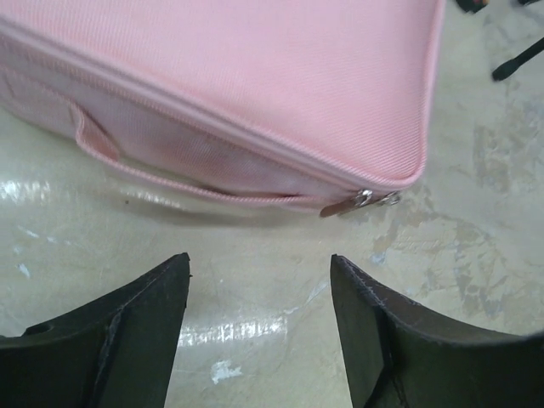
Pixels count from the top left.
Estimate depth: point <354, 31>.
around 7.4 inches
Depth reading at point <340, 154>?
around 6.7 inches
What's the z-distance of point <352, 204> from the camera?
around 7.7 inches
